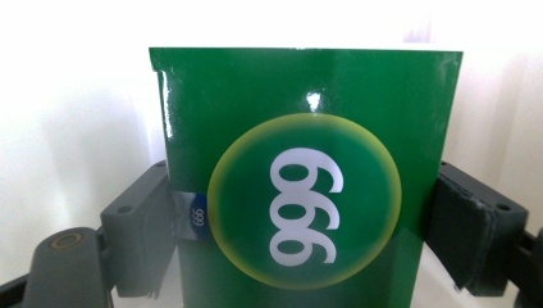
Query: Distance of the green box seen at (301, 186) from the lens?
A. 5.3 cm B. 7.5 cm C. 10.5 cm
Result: B. 7.5 cm
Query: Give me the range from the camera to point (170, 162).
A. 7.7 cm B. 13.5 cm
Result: A. 7.7 cm
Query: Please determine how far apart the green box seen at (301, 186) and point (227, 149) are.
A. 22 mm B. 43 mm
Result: A. 22 mm
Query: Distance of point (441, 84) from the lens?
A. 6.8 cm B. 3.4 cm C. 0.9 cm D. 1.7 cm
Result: A. 6.8 cm
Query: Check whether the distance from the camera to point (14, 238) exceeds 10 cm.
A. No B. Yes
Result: B. Yes
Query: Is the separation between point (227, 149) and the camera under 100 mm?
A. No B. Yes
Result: B. Yes
